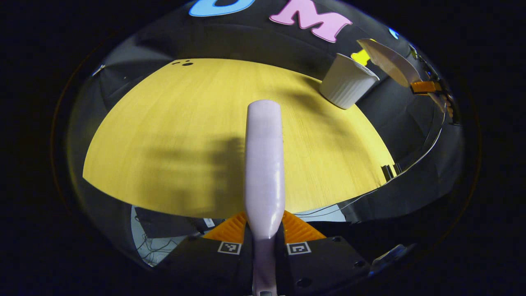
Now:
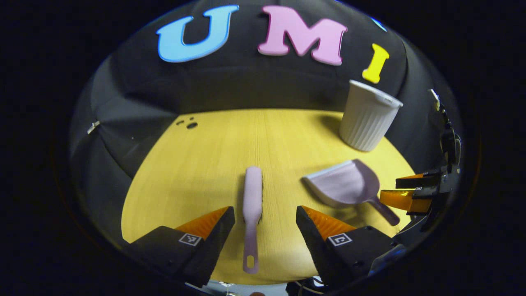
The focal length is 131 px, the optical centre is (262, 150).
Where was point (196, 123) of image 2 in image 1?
[191, 63]
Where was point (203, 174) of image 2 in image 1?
[197, 91]
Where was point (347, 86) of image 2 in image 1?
[333, 58]
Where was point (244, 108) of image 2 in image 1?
[239, 60]
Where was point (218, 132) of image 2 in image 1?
[214, 70]
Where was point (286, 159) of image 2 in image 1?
[273, 92]
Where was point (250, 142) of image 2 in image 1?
[242, 78]
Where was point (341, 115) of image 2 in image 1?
[323, 84]
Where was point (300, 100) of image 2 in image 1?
[290, 62]
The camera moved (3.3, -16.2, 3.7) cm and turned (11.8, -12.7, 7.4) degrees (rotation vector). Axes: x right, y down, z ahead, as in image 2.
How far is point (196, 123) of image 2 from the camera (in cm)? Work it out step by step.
Match in image 1: (191, 63)
Lens distortion: too large to triangulate
Depth by eye ≈ 49.9 cm
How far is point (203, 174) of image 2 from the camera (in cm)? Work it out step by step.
Match in image 1: (197, 91)
Lens distortion: too large to triangulate
Depth by eye ≈ 30.6 cm
